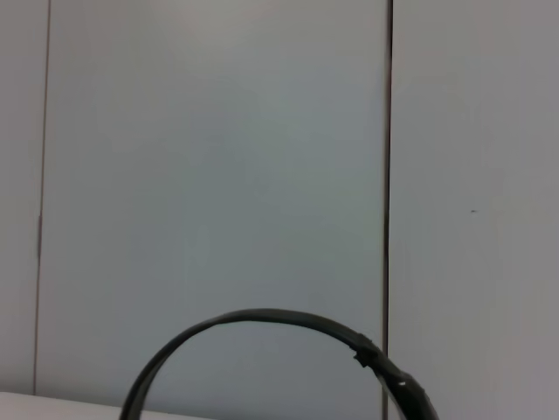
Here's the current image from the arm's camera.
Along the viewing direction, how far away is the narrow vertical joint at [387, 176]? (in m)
0.497

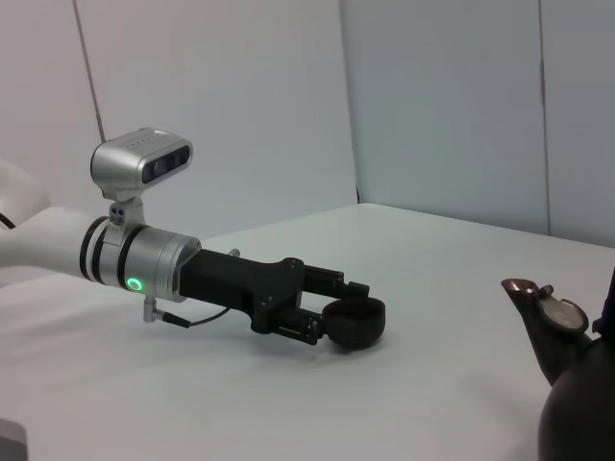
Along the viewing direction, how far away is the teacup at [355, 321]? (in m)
0.448

